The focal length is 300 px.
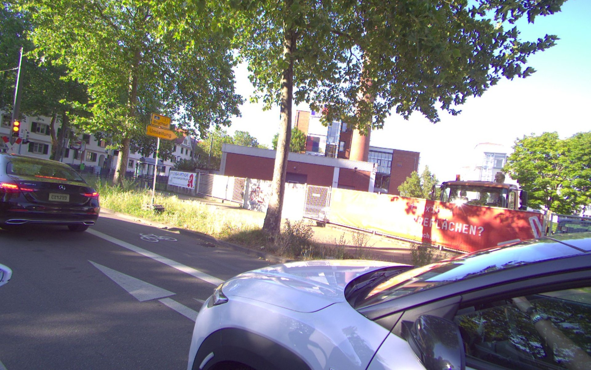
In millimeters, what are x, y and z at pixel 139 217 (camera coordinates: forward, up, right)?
(10027, -763, -5197)

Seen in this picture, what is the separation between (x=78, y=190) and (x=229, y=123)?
524 inches

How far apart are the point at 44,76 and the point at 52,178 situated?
28397 millimetres

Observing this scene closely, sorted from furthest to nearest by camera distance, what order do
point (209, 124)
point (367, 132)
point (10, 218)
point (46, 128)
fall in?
point (46, 128) → point (209, 124) → point (367, 132) → point (10, 218)

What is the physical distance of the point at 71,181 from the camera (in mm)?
5974

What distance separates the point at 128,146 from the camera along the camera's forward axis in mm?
15931

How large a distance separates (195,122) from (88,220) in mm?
16049

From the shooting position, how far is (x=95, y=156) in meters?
57.0

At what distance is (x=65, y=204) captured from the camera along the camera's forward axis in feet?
18.8

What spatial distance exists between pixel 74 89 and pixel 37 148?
23993 millimetres

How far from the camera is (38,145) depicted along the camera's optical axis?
47.7 m

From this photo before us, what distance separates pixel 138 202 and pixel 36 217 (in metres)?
6.84

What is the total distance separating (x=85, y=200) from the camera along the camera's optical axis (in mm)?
5967

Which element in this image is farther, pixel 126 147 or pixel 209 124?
pixel 209 124

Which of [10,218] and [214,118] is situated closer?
[10,218]

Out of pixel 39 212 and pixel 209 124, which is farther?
pixel 209 124

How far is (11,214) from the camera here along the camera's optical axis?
5.06 metres

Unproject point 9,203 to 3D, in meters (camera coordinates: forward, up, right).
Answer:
(5.04, -0.17, -4.78)

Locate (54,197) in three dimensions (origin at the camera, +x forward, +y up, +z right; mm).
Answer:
(5548, -71, -4425)

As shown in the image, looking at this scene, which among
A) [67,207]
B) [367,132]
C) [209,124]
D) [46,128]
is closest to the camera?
[67,207]

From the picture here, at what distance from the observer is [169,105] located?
18.5 m

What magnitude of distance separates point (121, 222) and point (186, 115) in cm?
1362

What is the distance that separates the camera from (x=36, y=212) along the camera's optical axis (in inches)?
208
